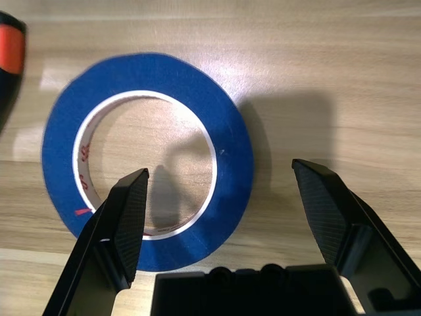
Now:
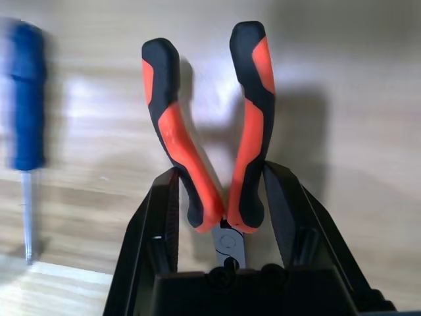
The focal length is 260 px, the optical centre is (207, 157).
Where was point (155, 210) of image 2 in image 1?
on the gripper
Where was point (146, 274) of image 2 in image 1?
on the gripper
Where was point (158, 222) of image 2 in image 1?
on the gripper
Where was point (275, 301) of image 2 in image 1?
on the gripper
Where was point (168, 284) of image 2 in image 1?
on the gripper
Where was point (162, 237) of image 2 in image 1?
on the gripper
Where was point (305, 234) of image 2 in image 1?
on the gripper
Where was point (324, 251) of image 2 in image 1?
on the gripper
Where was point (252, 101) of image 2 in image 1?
moved
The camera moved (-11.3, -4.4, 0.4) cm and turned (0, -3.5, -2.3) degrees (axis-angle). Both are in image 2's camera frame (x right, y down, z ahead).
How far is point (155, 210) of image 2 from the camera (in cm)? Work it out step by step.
Match in image 1: it moves with the camera, so can't triangulate
Depth by eye ≈ 9.4 cm
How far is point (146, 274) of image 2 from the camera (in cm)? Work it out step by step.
Match in image 1: it moves with the camera, so can't triangulate
Depth by eye ≈ 7.7 cm
